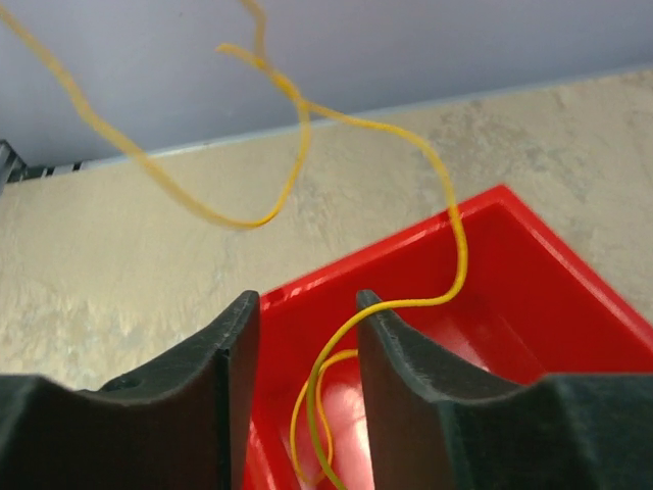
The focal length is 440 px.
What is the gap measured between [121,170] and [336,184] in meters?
0.201

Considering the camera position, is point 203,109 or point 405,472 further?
point 203,109

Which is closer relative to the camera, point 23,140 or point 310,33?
point 310,33

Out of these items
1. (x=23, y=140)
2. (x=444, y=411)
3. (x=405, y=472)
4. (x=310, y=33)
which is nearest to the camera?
(x=444, y=411)

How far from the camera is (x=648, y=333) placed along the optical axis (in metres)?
0.167

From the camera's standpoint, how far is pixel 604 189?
1.003 ft

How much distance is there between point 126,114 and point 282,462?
361 mm

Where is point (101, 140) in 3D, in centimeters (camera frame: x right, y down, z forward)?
(-23.0, -10.7, 44.5)

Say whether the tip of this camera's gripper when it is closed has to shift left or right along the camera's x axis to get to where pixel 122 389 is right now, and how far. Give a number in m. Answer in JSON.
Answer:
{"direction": "left", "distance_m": 0.024}

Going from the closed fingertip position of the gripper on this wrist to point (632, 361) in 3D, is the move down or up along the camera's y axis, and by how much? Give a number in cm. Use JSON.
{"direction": "down", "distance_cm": 2.7}

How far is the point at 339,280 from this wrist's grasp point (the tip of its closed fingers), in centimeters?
5.6

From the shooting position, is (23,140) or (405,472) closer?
(405,472)

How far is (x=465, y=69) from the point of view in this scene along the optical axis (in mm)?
410

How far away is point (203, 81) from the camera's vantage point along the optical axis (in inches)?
15.81

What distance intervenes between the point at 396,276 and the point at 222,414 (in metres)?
0.148

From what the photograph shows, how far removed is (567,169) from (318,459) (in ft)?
0.846

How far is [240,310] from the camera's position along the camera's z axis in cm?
11.7

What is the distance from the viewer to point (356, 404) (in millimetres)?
242

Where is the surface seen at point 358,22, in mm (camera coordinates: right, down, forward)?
(26, -185, 371)

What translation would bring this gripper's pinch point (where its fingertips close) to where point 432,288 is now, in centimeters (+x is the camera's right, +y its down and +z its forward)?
(6.3, 0.6, 9.1)

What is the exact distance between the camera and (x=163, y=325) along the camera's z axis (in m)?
0.293

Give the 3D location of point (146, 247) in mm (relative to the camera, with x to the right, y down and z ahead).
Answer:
(-139, 2, 337)

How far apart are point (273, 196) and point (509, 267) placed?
18.9 cm

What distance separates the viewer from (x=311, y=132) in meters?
0.387

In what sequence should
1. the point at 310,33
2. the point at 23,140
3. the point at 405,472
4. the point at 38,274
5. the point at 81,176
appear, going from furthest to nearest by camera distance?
the point at 23,140, the point at 81,176, the point at 310,33, the point at 38,274, the point at 405,472

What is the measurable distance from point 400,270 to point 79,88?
357mm

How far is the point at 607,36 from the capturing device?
396mm
